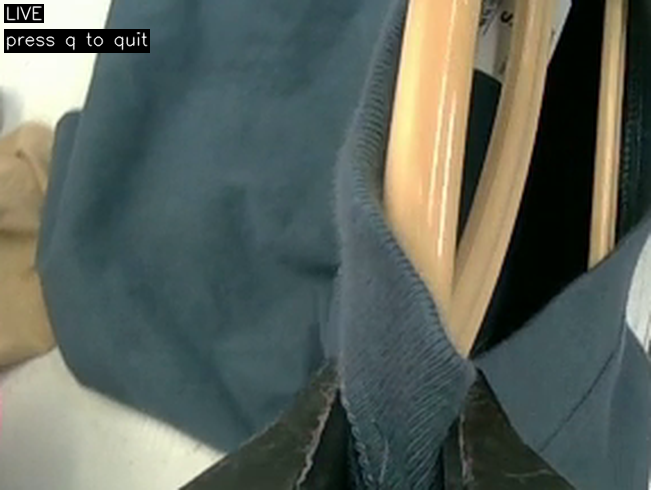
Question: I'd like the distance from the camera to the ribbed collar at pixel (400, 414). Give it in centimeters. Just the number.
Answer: 10.9

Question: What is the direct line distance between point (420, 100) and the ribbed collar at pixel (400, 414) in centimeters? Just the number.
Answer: 4.2

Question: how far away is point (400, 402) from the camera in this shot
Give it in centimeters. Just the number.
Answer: 11.0

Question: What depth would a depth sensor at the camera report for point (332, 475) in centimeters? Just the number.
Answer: 9.9

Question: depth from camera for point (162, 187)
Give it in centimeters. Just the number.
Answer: 45.0

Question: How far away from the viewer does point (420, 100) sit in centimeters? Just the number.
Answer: 12.1

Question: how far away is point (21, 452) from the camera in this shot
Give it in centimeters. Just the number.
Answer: 46.0

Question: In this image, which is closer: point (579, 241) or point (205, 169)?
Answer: point (579, 241)

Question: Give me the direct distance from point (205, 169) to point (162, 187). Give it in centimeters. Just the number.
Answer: 2.3

